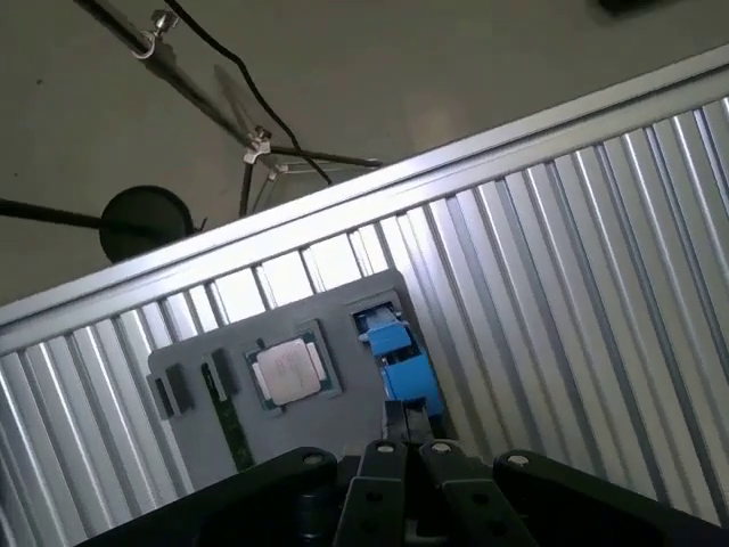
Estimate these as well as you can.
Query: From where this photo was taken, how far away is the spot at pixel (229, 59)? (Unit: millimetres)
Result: 1174 mm
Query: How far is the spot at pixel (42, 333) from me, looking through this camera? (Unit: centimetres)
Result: 35.5 cm
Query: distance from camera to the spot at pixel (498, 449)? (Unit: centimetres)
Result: 34.8 cm
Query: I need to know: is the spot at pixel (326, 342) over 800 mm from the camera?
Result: no
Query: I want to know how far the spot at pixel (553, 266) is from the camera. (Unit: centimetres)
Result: 34.8 cm
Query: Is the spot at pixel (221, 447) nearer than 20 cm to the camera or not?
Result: no
